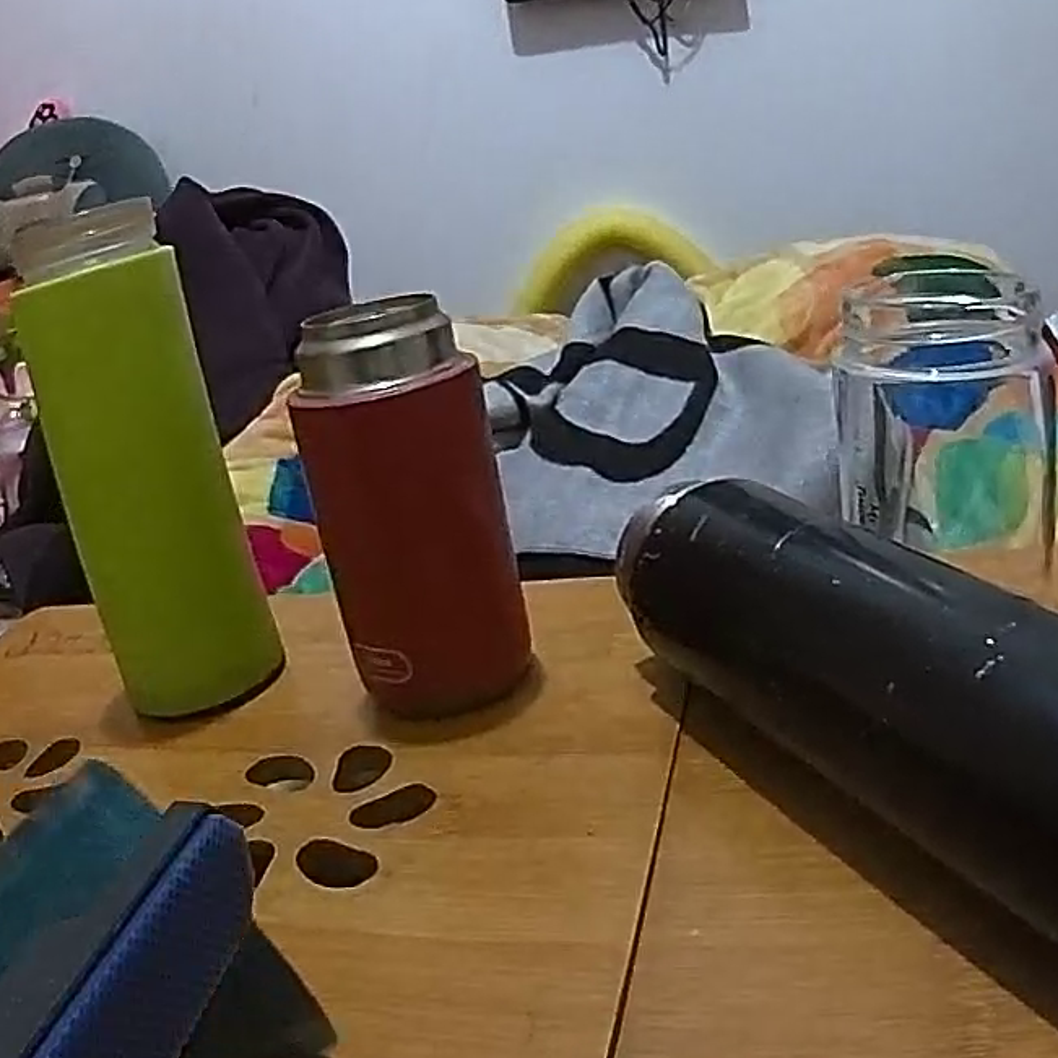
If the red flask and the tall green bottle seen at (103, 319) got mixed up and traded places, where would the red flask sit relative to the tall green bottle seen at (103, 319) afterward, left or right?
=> Left
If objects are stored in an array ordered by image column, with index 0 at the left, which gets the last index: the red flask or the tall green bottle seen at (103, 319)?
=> The red flask
